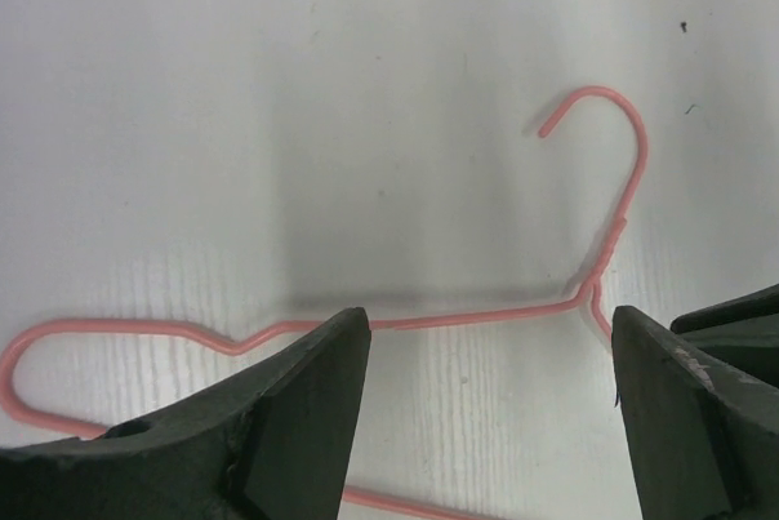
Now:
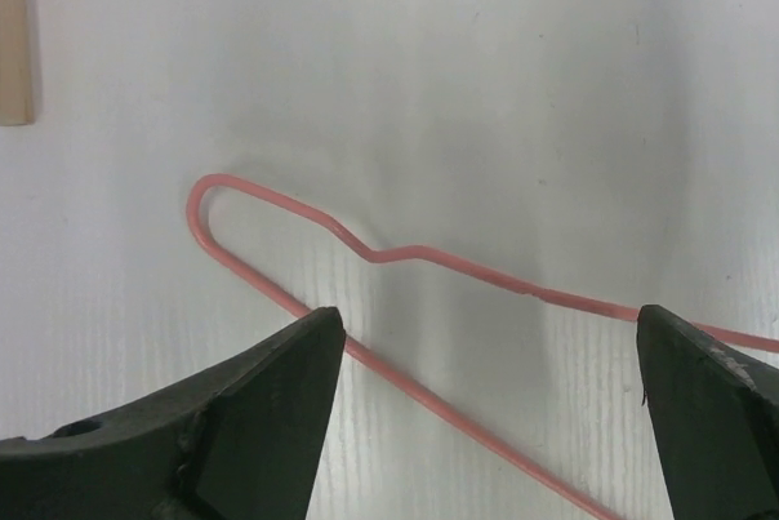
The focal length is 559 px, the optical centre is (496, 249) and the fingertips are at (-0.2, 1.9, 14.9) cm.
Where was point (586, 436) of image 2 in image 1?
[432, 453]
